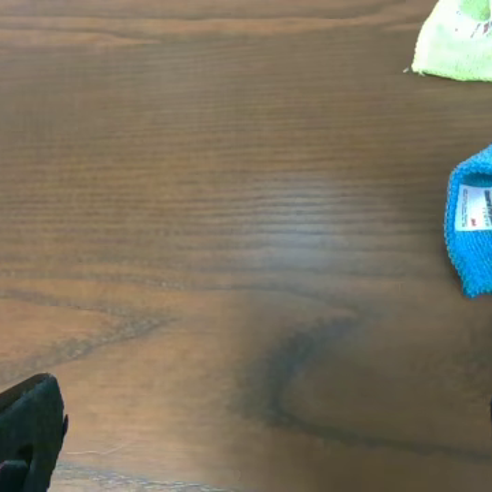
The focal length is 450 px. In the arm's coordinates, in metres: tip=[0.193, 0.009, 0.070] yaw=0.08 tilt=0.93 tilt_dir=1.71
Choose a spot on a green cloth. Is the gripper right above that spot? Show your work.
Green cloth: pixel (488, 40)
Spot straight below the gripper: (287, 442)
Gap right in the image ≈ 0.110 m
Gap up in the image ≈ 0.195 m
Image right, in the arm's axes = (cos(yaw), sin(yaw)) = (cos(0.08), sin(0.08)) = (0.997, 0.080)
Image up, in the arm's axes = (-sin(yaw), cos(yaw)) = (-0.080, 0.997)
Move = gap right × image right + gap up × image up = 0.110 × (0.997, 0.080) + 0.195 × (-0.080, 0.997) = (0.094, 0.203) m
Target = tip + move = (0.193, 0.009) + (0.094, 0.203) = (0.287, 0.212) m
Distance to move = √(0.094² + 0.203²) = 0.224 m
Lined up (within 0.02 m)? 0.224 ≥ 0.02, so no
